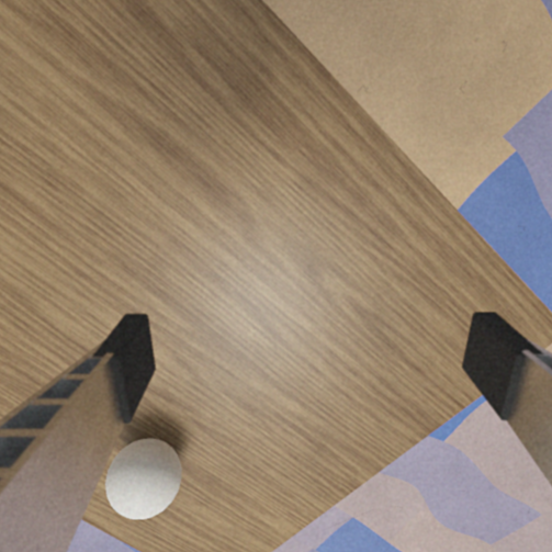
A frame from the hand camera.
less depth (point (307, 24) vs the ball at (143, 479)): Point (307, 24).
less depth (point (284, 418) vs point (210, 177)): Point (210, 177).
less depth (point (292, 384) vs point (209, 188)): Point (209, 188).
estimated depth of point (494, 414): 242 millimetres.
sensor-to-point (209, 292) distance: 212 millimetres.
